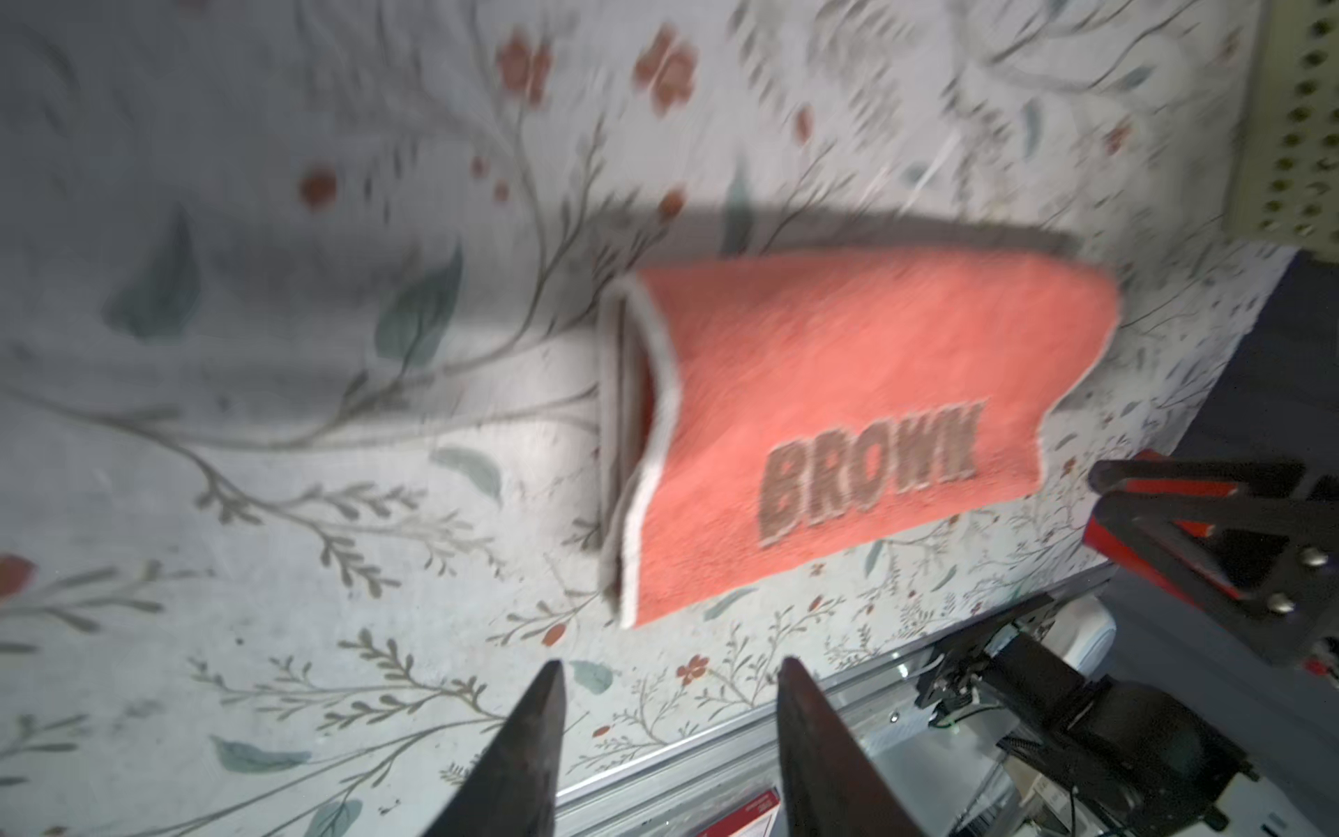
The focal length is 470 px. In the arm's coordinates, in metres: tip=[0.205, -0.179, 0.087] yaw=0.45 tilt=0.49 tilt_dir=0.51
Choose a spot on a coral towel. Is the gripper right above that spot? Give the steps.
Coral towel: at (830, 396)
Where the gripper would land: (556, 493)
Offset right in the image ≈ 0.096 m
Offset up in the image ≈ 0.021 m
Image right, in the arm's axes = (cos(yaw), sin(yaw)) = (cos(0.45), sin(0.45)) = (0.900, 0.435)
Image up, in the arm's axes = (-sin(yaw), cos(yaw)) = (-0.435, 0.900)
Move = offset right × image right + offset up × image up = 0.096 × (0.900, 0.435) + 0.021 × (-0.435, 0.900) = (0.077, 0.061) m
New position = tip + move = (0.205, -0.179) + (0.077, 0.061) = (0.282, -0.118) m
Distance to move = √(0.077² + 0.061²) = 0.098 m
Lined up (within 0.02 m)? 0.098 ≥ 0.02, so no
